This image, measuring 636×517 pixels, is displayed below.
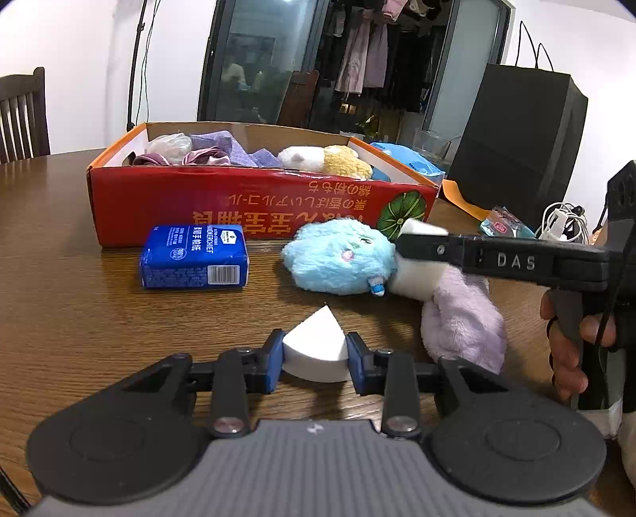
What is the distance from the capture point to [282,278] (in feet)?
0.716

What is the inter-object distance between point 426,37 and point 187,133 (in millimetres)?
3291

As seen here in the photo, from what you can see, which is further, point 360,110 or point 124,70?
point 360,110

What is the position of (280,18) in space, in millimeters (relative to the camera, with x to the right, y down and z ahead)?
(-224, -1516, 1339)

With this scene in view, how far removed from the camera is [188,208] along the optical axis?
20.6cm

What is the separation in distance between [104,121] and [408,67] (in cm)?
287.5

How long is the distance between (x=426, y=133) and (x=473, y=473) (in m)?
0.625

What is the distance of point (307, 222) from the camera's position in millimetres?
250

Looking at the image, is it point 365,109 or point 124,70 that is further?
point 365,109

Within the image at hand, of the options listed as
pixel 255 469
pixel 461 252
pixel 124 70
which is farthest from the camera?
pixel 124 70

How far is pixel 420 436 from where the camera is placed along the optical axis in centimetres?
5.8

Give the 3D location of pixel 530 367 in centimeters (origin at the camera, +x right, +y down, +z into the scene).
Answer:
(17.3, 8.2, 18.5)

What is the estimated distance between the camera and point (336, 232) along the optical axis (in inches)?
8.80

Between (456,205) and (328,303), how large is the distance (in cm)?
39.6

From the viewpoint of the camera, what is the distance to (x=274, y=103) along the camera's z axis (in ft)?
5.651

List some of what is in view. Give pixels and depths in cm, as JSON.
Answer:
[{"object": "red cardboard box", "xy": [239, 199], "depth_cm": 21.6}, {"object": "fluffy blue plush toy", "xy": [338, 257], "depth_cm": 19.7}, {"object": "brown wooden desk", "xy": [99, 318], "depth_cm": 14.7}, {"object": "white wedge-shaped foam sponge", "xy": [314, 350], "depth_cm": 13.6}]

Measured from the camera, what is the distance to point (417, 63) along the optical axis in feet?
8.294

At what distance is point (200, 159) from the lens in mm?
287
